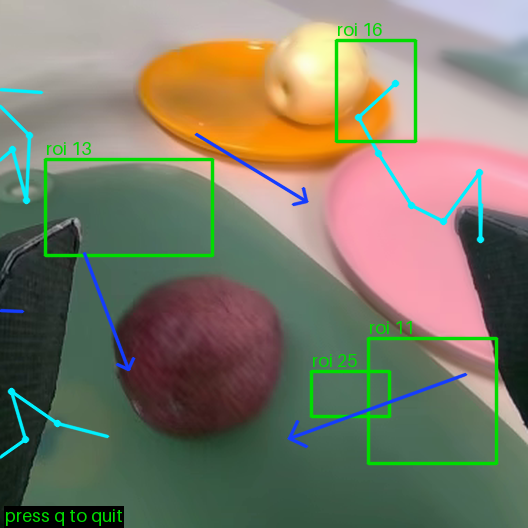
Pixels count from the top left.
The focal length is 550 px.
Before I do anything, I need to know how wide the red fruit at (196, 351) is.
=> 0.059 meters.
